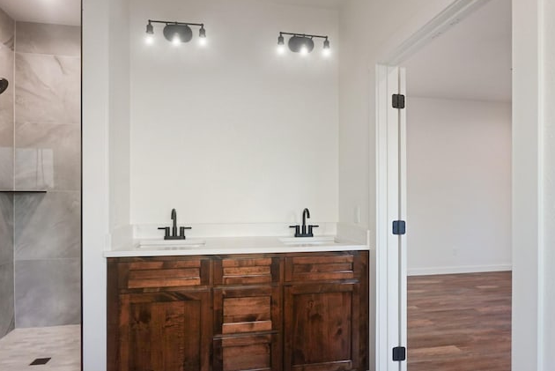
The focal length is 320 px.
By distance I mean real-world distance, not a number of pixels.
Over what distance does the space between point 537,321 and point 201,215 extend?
2215 mm

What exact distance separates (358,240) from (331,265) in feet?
1.05

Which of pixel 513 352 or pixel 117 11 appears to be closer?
pixel 513 352

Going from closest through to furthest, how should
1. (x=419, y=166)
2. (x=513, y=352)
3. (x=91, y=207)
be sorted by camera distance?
(x=513, y=352), (x=91, y=207), (x=419, y=166)

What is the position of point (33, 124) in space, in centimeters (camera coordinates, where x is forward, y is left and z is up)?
(257, 195, 48)

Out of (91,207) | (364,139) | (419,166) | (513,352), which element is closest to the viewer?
(513,352)

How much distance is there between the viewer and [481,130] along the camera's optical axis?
531cm

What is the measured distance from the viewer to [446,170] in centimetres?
519

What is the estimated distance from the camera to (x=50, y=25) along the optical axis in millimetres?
2519

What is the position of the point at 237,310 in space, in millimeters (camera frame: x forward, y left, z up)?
(2115, 263, -820)

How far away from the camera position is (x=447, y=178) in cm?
519

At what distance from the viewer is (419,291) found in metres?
4.32

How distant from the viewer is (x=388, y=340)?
7.10 feet

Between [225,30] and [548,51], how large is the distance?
7.66 feet

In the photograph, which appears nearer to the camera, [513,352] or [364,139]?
[513,352]

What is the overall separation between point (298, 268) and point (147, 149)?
1.52m

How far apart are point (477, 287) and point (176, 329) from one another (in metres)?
4.25

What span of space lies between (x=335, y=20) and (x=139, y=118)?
191 cm

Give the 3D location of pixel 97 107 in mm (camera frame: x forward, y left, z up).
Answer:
(2008, 1123, 488)

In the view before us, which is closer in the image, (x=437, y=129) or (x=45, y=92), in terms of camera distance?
(x=45, y=92)

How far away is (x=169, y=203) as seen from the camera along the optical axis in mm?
2638

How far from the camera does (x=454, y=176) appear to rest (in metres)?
5.22

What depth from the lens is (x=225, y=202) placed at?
2729mm
